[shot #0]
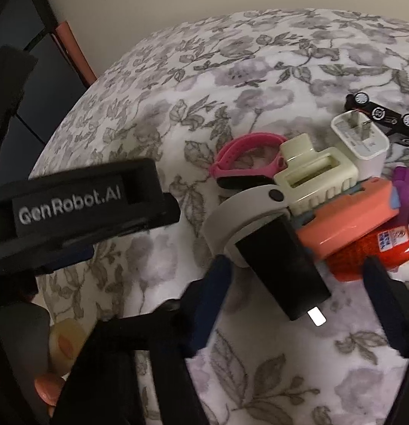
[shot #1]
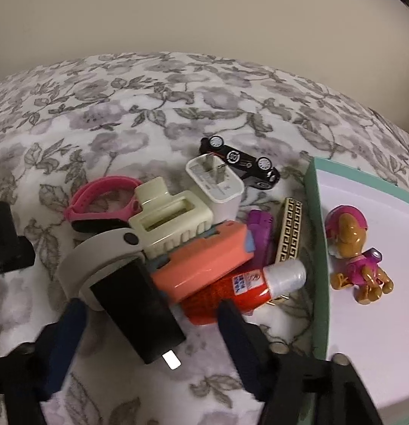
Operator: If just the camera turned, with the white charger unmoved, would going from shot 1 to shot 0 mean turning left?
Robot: yes
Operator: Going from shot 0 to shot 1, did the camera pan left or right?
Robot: right
